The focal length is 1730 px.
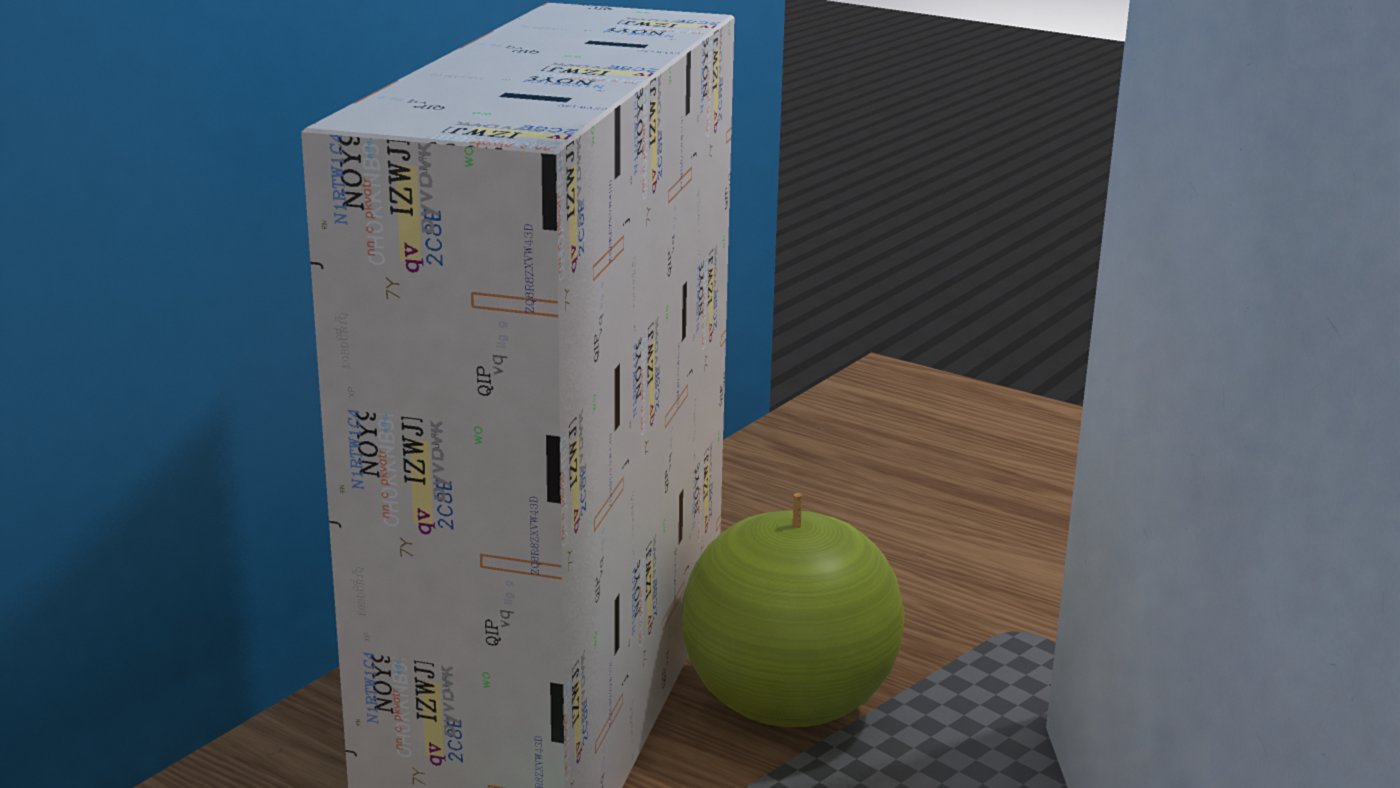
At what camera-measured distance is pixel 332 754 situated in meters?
0.507

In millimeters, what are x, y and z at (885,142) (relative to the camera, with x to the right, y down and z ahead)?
(408, -553, 3803)

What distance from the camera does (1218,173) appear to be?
14.47 inches

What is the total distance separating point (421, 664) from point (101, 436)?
0.162m

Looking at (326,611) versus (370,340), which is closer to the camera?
(370,340)

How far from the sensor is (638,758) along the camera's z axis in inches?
19.99

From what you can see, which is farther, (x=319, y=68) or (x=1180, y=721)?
(x=319, y=68)

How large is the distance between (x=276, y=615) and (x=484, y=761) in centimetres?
20.2

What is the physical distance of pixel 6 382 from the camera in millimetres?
497

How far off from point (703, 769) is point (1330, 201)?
0.267 m

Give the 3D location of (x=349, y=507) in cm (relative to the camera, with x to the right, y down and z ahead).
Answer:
(-8.4, 2.7, 41.6)

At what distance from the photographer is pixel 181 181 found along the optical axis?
53.1 cm

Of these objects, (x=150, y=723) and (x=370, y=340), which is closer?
(x=370, y=340)

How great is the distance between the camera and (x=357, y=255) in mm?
389

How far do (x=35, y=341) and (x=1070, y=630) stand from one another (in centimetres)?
30.9

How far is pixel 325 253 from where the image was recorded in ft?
1.284

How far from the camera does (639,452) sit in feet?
1.525

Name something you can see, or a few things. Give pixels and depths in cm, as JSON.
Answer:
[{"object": "box", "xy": [522, 391], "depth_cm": 39.2}]
